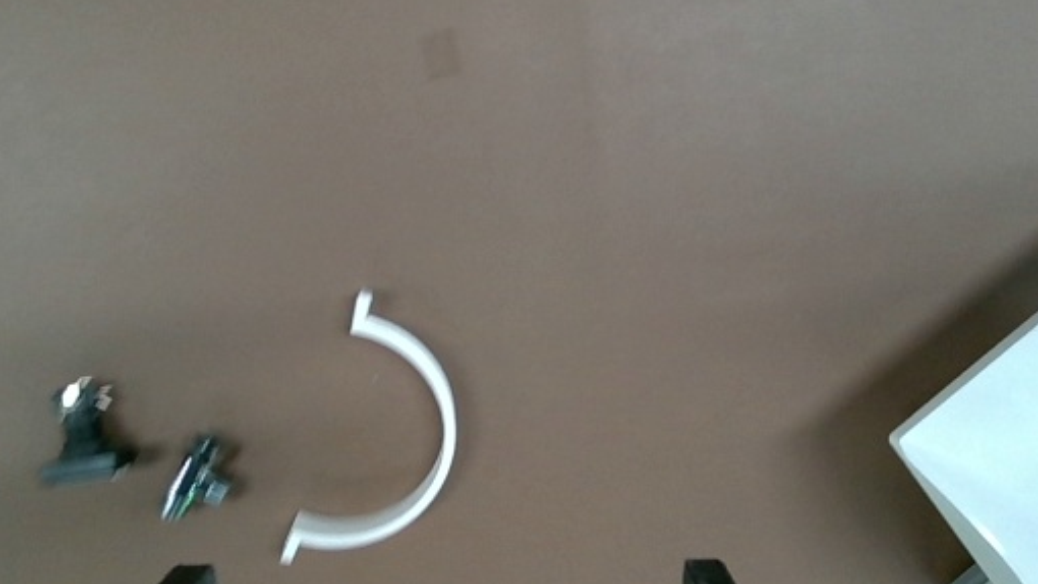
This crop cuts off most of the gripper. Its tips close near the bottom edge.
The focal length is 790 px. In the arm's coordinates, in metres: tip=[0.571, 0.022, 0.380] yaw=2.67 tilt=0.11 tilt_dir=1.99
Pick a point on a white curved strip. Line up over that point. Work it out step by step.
White curved strip: at (316, 532)
Spot straight below the gripper: (440, 284)
Error right in the picture ~ -0.093 m
Error up in the picture ~ -0.171 m
Picture right, in the arm's axes = (cos(yaw), sin(yaw)) = (cos(2.67), sin(2.67)) = (-0.891, 0.454)
Picture up, in the arm's axes = (-sin(yaw), cos(yaw)) = (-0.454, -0.891)
Move = error right * picture right + error up * picture up = -0.093 * (-0.891, 0.454) + (-0.171) * (-0.454, -0.891) = (0.160, 0.110) m
Goal = tip + move = (0.571, 0.022) + (0.160, 0.110) = (0.731, 0.132) m
Distance to move = sqrt(0.160**2 + 0.110**2) = 0.194 m
Already lined up (within 0.02 m)? 0.194 >= 0.02, so no
